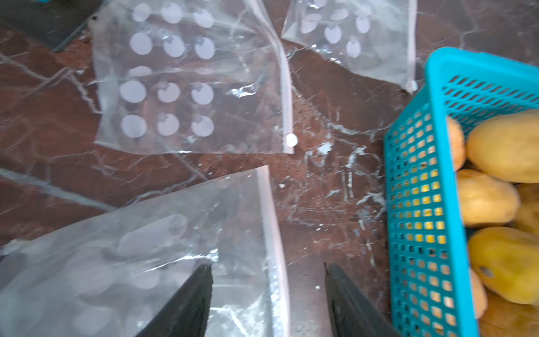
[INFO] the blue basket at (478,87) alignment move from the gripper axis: Right by 23.3 cm, then up by 6.8 cm
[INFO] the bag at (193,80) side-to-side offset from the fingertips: Left by 9.4 cm
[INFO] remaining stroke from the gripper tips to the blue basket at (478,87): 16.1 cm
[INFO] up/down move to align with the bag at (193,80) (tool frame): Up by 7.3 cm
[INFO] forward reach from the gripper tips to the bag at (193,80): 19.6 cm
